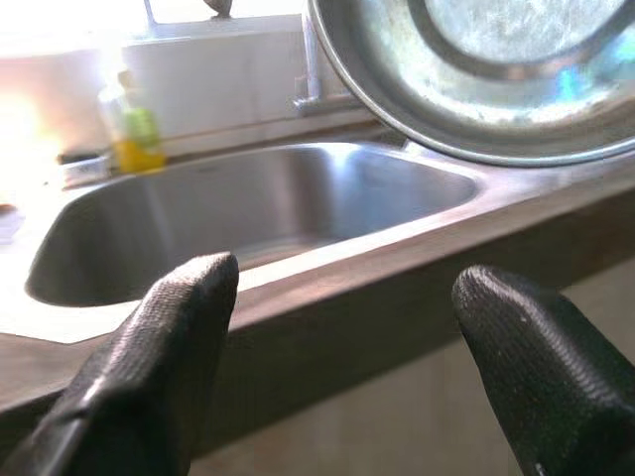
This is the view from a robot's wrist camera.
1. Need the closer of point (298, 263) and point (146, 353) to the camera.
It looks like point (146, 353) is nearer.
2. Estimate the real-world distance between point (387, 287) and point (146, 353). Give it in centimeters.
About 19.5 cm apart.
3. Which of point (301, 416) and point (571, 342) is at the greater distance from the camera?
Point (301, 416) sits farther back.
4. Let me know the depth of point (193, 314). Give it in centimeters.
It's about 6.9 cm away.
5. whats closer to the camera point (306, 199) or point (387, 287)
The closer one is point (387, 287).
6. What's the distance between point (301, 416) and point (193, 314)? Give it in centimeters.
Estimated: 22.7 cm.
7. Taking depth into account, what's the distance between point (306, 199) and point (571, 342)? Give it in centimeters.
~65.5 cm
